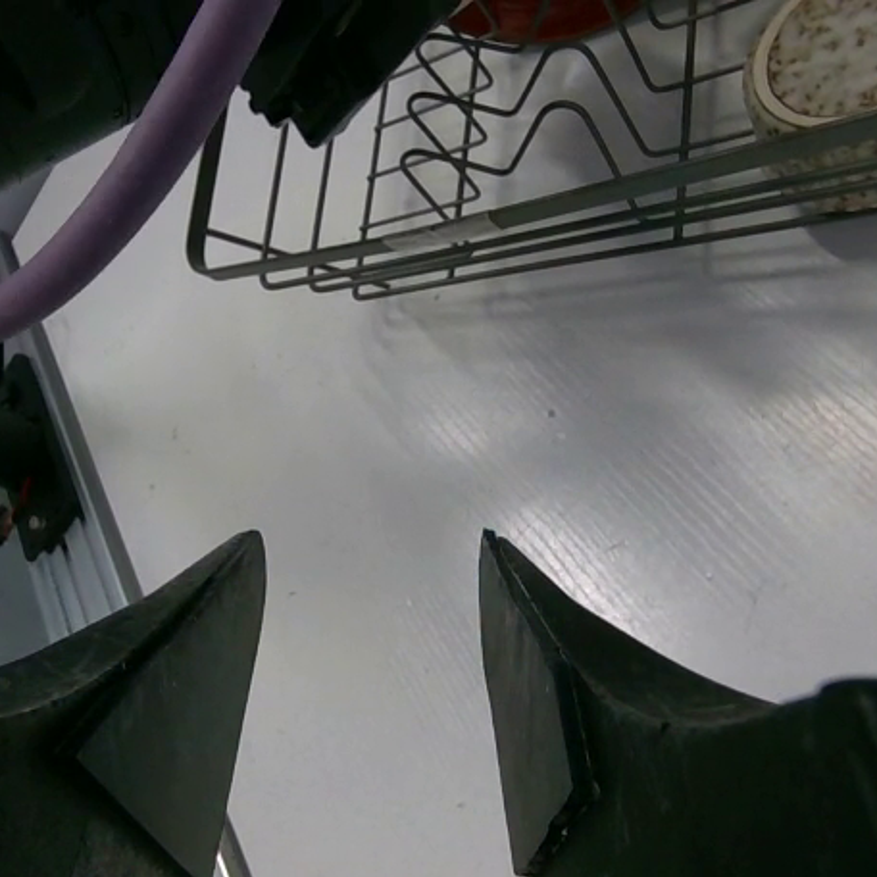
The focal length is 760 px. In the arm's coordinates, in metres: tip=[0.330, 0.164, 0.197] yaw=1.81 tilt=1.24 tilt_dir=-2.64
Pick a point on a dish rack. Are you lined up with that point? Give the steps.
Dish rack: pixel (499, 162)
Where the gripper would land if lowered straight down: (682, 610)
Offset right in the picture ≈ -0.068 m
Offset up in the picture ≈ 0.228 m
Picture right, in the arm's axes = (cos(yaw), sin(yaw)) = (cos(1.81), sin(1.81)) = (-0.237, 0.972)
Picture up, in the arm's axes = (-sin(yaw), cos(yaw)) = (-0.972, -0.237)
Move = offset right × picture right + offset up × picture up = -0.068 × (-0.237, 0.972) + 0.228 × (-0.972, -0.237) = (-0.206, -0.120) m
New position = tip + move = (0.330, 0.164) + (-0.206, -0.120) = (0.124, 0.044) m
Length of the move = √((-0.206)² + (-0.120)²) = 0.238 m
Lined up (within 0.02 m)? 0.238 ≥ 0.02, so no
